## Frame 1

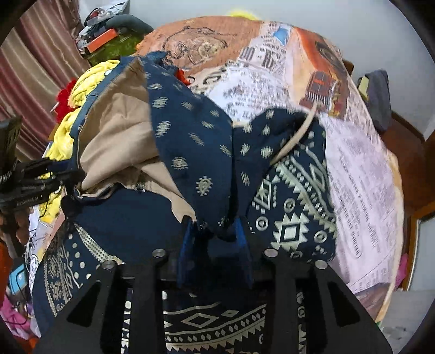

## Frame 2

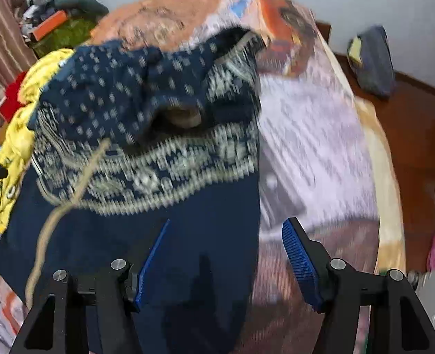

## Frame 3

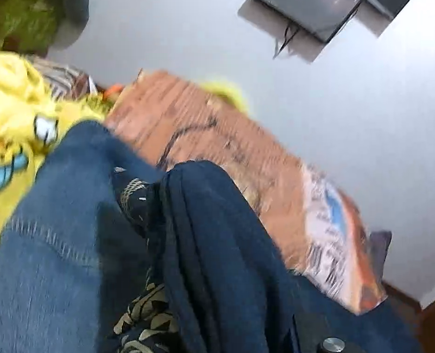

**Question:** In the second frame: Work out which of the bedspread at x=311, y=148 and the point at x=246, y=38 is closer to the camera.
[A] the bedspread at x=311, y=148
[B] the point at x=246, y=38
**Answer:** [A]

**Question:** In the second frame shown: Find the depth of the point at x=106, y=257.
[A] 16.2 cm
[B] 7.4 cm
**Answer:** [A]

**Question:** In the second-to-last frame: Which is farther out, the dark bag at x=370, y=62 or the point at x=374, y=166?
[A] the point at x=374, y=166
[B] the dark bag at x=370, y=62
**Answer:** [B]

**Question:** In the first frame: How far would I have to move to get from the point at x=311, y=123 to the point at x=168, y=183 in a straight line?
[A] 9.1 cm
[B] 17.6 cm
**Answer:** [B]

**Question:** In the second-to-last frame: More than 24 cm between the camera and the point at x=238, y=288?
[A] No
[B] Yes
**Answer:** [A]

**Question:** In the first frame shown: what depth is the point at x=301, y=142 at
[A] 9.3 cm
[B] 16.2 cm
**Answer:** [B]

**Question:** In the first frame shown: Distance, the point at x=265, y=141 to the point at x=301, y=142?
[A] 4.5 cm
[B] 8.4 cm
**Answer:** [A]

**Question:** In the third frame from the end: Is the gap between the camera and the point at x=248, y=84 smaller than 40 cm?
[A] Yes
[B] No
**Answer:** [A]

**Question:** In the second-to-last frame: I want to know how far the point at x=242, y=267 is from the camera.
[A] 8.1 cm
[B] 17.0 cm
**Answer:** [B]

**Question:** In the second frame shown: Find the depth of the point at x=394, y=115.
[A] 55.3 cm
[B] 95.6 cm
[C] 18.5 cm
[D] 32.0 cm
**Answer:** [B]

